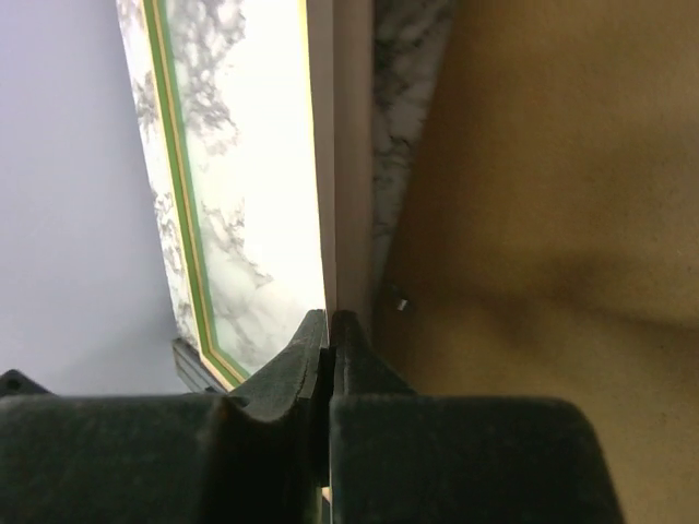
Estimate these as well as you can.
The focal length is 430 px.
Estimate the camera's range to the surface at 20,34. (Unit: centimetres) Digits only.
59.2

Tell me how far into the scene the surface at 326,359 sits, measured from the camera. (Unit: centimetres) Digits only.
9.9

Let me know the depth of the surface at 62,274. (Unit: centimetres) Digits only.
65.0

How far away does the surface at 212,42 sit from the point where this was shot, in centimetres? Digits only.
36.1

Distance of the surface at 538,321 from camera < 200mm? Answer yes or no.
yes

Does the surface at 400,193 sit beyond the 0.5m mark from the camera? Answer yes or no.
no

